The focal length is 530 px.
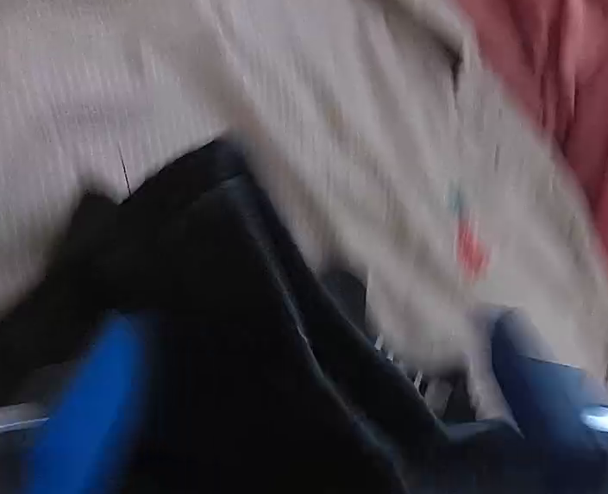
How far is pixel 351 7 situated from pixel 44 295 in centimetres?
30.6

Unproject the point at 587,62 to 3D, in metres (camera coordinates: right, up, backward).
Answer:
(0.310, 0.192, -0.494)

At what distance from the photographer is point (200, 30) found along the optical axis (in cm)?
23.4

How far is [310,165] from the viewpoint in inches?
11.04

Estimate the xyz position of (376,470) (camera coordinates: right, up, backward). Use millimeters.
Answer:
(15, -49, -108)

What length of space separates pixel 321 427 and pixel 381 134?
0.858 feet

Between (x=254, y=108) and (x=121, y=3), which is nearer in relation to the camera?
(x=121, y=3)

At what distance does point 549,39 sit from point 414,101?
0.717ft

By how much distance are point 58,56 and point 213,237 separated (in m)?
0.129

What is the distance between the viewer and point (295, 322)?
10.9 centimetres

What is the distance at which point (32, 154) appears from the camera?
0.570ft

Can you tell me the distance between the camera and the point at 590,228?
55.4 centimetres

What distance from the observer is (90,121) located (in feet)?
0.635

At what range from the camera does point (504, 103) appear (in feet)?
1.568

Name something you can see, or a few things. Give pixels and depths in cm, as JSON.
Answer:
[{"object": "black garment", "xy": [242, 322], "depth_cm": 11.2}]

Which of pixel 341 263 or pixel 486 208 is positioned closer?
pixel 341 263

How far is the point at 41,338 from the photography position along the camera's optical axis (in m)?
0.136

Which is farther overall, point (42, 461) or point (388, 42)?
point (388, 42)
